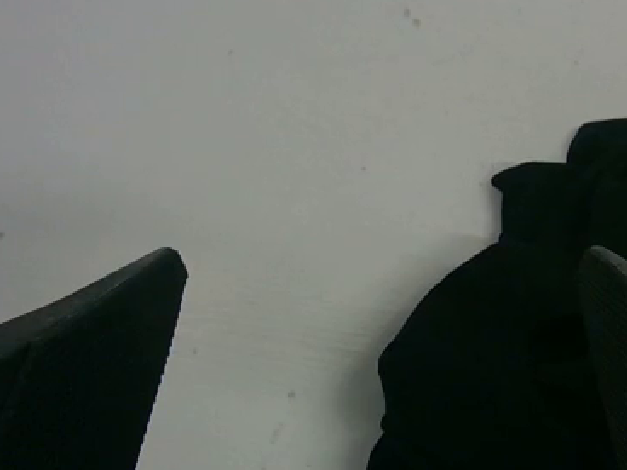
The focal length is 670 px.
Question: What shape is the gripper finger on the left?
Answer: Tapered, wedge-like

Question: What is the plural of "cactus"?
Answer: Cacti or cactuses

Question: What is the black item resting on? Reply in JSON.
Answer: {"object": "black cloth-like item", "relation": "on", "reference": "pale flat surface"}

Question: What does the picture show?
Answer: A close view from a gripper, with its dark fingers at the edges, of a crumpled black cloth-like item on a pale, slightly marked surface.

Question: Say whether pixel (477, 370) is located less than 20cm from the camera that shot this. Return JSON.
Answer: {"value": false}

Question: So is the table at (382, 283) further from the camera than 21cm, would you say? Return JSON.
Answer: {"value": true}

